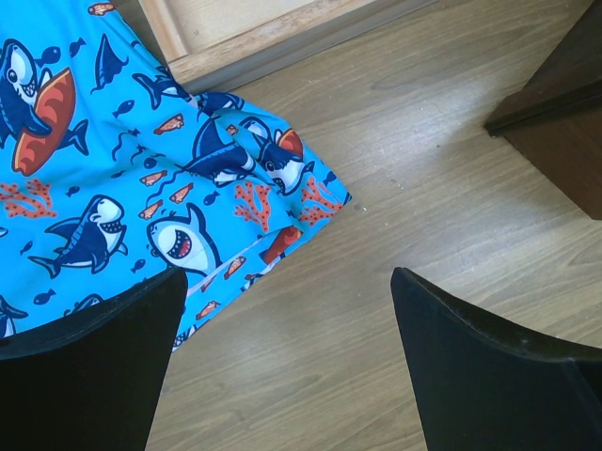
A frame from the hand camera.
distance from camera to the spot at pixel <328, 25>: 268 millimeters
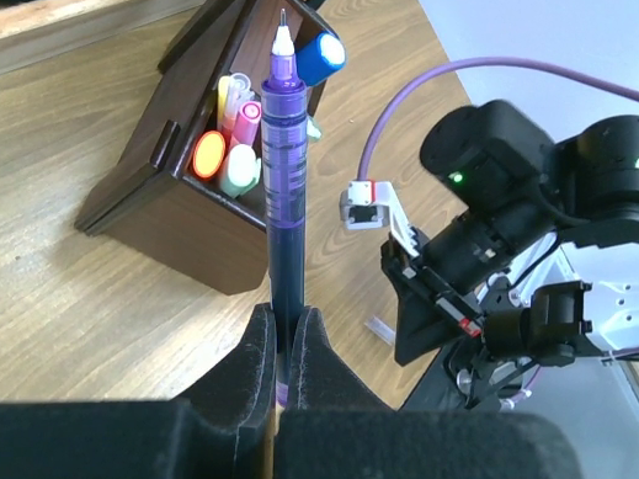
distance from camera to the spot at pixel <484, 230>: 384 millimeters
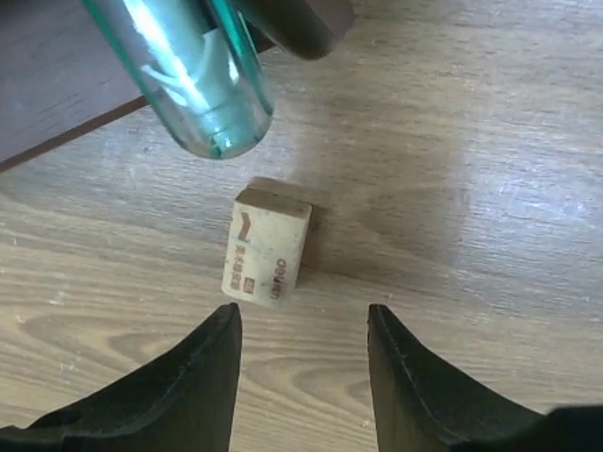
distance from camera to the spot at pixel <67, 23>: 108 millimeters
